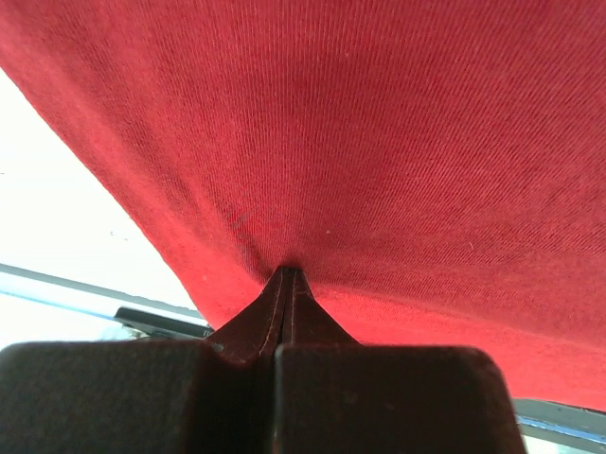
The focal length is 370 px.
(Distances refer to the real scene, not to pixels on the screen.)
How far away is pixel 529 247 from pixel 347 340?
0.067m

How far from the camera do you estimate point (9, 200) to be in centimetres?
16.6

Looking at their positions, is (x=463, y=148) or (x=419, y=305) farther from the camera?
(x=419, y=305)

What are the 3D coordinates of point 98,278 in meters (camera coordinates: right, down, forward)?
(-0.138, 0.031, 0.244)

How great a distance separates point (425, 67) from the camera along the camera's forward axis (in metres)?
0.072

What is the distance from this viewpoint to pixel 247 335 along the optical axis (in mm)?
83

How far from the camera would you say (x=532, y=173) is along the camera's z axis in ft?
0.287

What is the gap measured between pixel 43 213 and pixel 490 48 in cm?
18.8

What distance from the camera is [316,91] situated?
8.1cm

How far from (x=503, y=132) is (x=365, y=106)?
0.031 m

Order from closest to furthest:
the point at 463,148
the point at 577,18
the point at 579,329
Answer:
the point at 577,18 < the point at 463,148 < the point at 579,329

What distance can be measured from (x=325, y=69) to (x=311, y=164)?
1.10 inches

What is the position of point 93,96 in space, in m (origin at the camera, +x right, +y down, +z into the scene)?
(-0.054, -0.035, 0.094)

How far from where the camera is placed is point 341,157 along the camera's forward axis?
0.095 m

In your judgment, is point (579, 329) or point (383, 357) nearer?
point (383, 357)

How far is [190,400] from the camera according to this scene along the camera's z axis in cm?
3.4

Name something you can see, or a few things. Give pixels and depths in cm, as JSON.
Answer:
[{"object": "fabric", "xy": [379, 142], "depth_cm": 8.9}]

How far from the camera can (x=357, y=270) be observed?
0.140m
